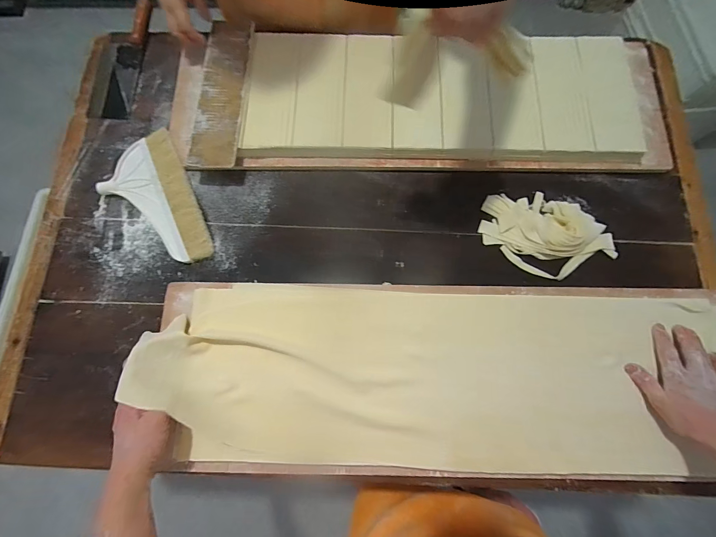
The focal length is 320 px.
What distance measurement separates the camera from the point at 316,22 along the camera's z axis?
2.220 ft

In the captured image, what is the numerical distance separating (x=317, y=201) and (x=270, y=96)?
0.234 metres

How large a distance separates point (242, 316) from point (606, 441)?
63.3 cm

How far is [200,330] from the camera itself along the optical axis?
534mm

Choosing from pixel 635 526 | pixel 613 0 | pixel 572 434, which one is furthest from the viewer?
pixel 613 0

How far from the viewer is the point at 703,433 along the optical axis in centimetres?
42.9

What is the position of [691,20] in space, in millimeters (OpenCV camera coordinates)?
(1282, -952, 1235)

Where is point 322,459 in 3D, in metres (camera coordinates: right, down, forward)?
(-0.058, 0.311, 0.522)

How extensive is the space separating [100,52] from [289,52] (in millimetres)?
448

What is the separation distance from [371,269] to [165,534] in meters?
1.287

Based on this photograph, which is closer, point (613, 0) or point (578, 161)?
point (578, 161)

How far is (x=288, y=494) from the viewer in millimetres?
1241

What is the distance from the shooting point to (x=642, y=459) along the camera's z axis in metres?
0.507

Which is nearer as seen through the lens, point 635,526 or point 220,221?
point 220,221

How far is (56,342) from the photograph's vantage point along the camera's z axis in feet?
1.881

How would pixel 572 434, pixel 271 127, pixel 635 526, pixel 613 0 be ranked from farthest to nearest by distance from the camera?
1. pixel 613 0
2. pixel 635 526
3. pixel 271 127
4. pixel 572 434

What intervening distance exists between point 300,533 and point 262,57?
151.3 cm

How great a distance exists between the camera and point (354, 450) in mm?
538

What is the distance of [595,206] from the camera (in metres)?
0.644

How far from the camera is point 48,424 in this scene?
0.544 meters

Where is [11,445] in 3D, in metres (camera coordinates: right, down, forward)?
(-0.575, 0.293, 0.533)

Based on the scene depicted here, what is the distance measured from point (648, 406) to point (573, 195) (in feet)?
1.260

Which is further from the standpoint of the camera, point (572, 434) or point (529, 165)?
point (529, 165)
